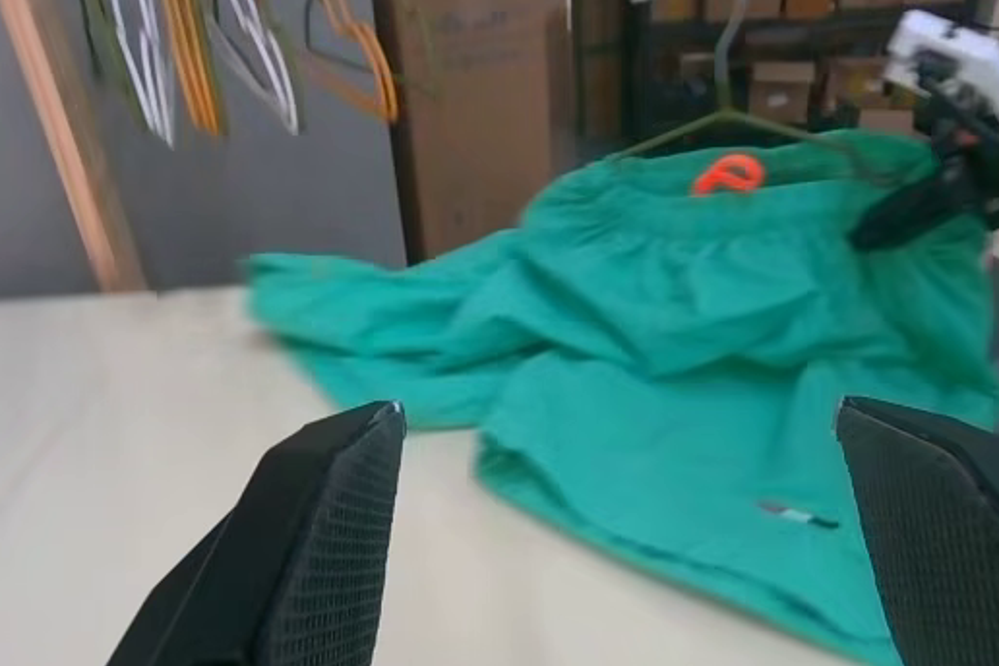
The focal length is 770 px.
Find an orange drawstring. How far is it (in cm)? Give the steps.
Location: (725, 177)
Edge pixels: (700, 175), (764, 172)
Size in pixels = sqrt((764 - 700)^2 + (175 - 172)^2) = 64 px
Actual size ≈ 3.7 cm
Distance = focal length * actual size / size in pixels = 770 * 3.7 / 64 = 44.5 cm
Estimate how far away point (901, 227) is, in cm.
39.8
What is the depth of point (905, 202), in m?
0.393
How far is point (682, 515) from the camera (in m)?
0.340
